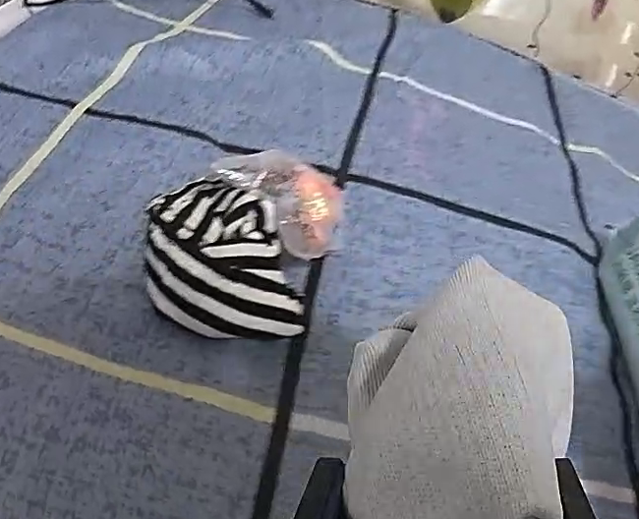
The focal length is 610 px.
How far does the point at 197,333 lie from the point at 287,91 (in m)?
0.212

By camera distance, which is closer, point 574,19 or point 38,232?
point 38,232

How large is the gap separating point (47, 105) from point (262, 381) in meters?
0.223

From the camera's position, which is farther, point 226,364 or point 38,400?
point 226,364

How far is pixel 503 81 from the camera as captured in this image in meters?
0.515

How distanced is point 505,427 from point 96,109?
0.316 m

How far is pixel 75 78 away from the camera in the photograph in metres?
0.357

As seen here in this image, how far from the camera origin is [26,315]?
0.231m

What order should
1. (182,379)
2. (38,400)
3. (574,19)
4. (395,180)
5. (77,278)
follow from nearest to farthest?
(38,400) → (182,379) → (77,278) → (395,180) → (574,19)

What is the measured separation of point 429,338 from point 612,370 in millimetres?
218

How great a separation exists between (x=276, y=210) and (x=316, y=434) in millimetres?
99

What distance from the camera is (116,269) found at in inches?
10.17

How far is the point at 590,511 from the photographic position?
0.087 meters

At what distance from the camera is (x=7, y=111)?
31.9cm

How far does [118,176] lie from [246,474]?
17.2 cm

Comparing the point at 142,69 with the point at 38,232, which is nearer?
the point at 38,232

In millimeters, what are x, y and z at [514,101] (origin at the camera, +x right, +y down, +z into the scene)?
(163, -139, 491)

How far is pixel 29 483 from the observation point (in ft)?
0.600

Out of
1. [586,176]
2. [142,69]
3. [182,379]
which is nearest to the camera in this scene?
[182,379]

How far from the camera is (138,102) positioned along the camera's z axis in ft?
1.153

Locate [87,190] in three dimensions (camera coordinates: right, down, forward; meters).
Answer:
(-0.118, -0.036, 0.289)

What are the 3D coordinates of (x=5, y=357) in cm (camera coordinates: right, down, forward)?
(-12.6, 3.4, 21.4)

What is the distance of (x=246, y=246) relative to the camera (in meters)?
0.248
